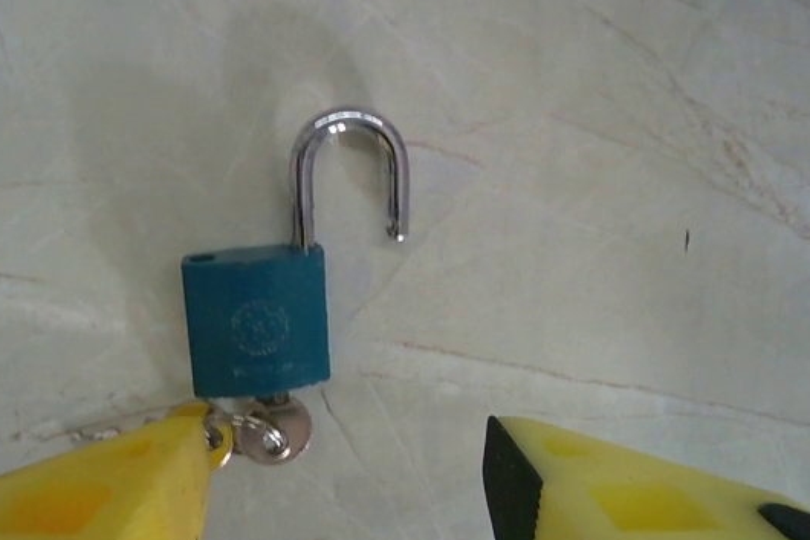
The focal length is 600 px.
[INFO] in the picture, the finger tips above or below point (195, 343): below
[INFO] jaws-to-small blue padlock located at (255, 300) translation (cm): left 1.5, then up 1.6, then forward 1.7
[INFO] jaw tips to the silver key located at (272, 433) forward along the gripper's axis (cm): 1.7
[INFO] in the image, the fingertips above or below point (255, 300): below
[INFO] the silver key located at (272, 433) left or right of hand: left
